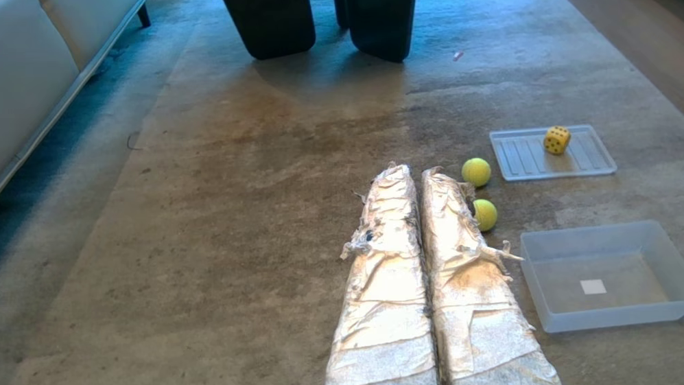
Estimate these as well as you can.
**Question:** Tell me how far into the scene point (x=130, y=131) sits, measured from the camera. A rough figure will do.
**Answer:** around 139 cm

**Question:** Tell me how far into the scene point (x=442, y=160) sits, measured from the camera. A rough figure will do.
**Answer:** around 110 cm

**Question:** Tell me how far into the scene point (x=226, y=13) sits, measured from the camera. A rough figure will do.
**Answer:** around 198 cm

